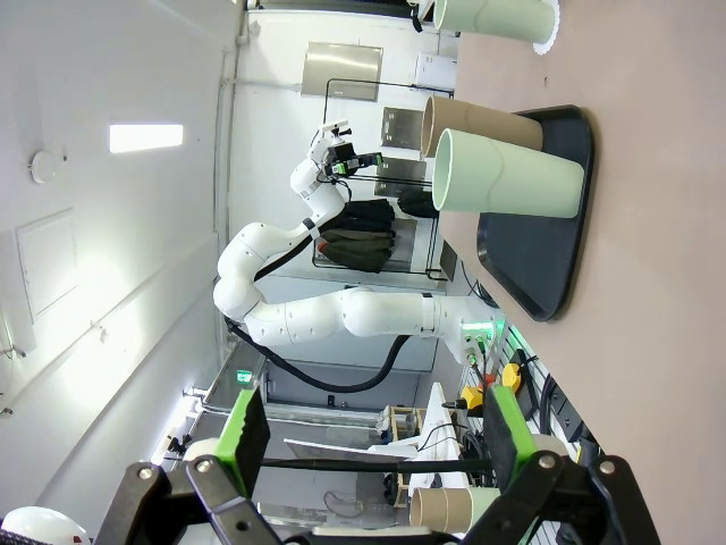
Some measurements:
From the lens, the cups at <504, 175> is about 381 millimetres away.
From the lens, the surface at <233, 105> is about 4278 millimetres away.
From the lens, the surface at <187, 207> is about 3626 millimetres away.
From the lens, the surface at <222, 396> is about 4283 millimetres away.
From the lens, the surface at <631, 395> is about 296 millimetres away.
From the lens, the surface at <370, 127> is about 4229 millimetres away.
